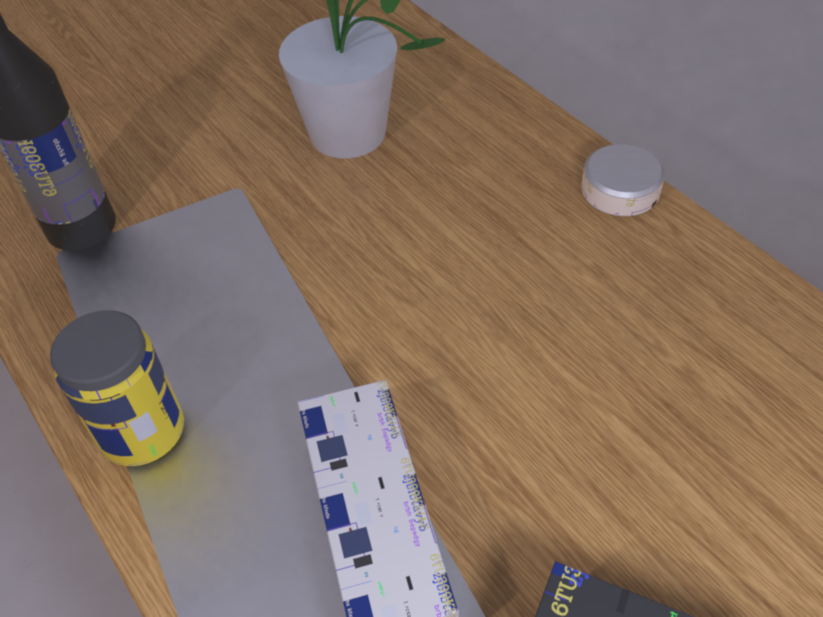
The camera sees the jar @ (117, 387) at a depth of 0.66 m.
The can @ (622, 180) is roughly 0.08 m across.
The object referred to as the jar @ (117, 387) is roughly 0.14 m long.
